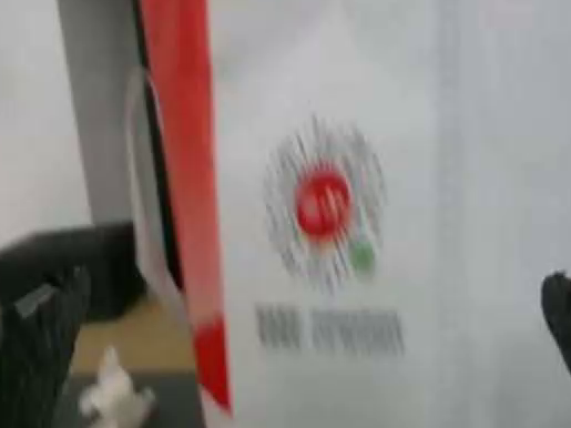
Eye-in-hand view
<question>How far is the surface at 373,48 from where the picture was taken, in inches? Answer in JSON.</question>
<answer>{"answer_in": 7.2}</answer>
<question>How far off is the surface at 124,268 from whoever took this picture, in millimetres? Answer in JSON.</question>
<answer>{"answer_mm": 837}</answer>
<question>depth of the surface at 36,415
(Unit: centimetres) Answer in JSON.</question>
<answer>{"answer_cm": 9.6}</answer>
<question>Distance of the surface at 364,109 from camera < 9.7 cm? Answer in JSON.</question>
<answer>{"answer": false}</answer>
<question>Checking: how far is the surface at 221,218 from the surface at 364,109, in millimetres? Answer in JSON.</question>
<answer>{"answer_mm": 65}</answer>
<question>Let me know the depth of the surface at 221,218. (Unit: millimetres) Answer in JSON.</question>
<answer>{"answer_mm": 214}</answer>
